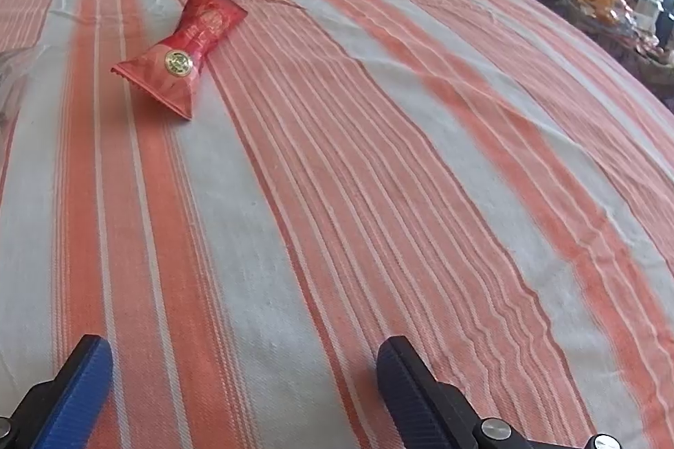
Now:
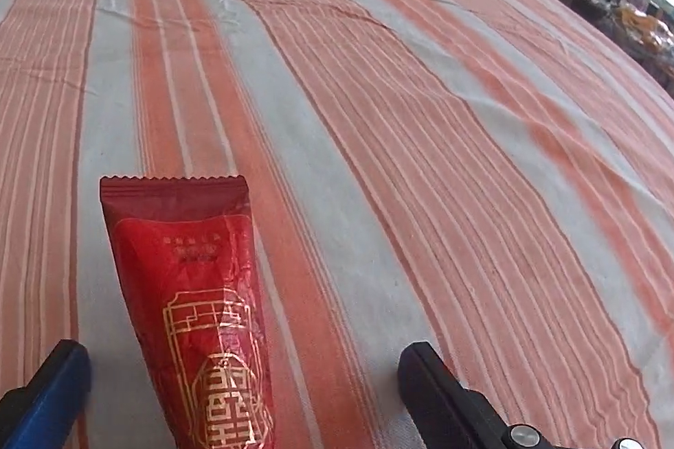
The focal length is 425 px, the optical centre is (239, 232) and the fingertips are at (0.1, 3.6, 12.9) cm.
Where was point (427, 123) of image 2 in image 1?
[316, 80]
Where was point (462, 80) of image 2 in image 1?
[363, 45]
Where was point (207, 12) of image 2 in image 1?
[140, 7]
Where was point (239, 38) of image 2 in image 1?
[161, 26]
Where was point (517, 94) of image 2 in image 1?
[422, 54]
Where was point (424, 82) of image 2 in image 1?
[324, 48]
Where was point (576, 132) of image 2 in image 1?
[483, 85]
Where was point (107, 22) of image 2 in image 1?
[55, 22]
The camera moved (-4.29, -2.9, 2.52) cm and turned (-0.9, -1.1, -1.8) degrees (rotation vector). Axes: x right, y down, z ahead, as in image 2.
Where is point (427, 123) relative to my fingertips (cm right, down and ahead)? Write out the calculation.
Match in image 1: (316, 80)
Lens distortion: too large to triangulate
Depth by eye ≈ 18.3 cm
Right of the camera ≈ 8.9 cm
Down from the camera ≈ -5.2 cm
From the fingertips = (right, down, depth) - fingertips = (8.9, -5.2, 18.3) - (0.1, 3.6, 12.9) = (8.8, -8.8, 5.4) cm
Between the fingers? no
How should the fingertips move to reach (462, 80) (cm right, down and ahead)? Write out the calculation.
Match in image 1: (363, 45)
Lens distortion: too large to triangulate
Depth by eye ≈ 20.9 cm
Right of the camera ≈ 12.8 cm
Down from the camera ≈ -8.7 cm
From the fingertips = (right, down, depth) - fingertips = (12.8, -8.7, 20.9) - (0.1, 3.6, 12.9) = (12.7, -12.3, 8.0) cm
Between the fingers? no
